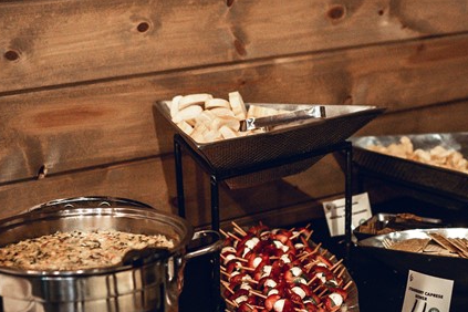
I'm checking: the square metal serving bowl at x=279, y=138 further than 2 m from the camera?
yes
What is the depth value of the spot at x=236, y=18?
approx. 2.83 m
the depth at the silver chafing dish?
approx. 2.04 m
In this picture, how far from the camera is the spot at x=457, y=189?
approx. 2.77 m
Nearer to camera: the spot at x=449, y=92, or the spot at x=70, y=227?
the spot at x=70, y=227
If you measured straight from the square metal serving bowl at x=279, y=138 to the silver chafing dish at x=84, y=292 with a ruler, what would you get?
approx. 0.55 m
